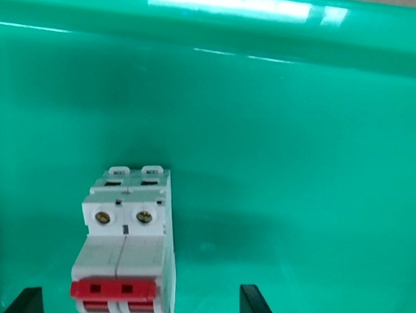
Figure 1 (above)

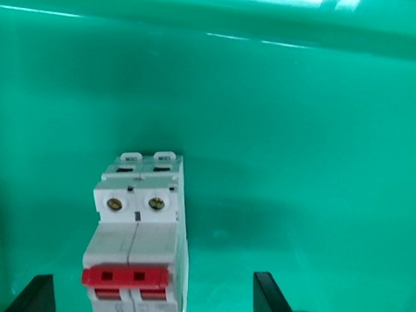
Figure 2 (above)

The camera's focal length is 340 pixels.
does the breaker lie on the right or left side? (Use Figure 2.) left
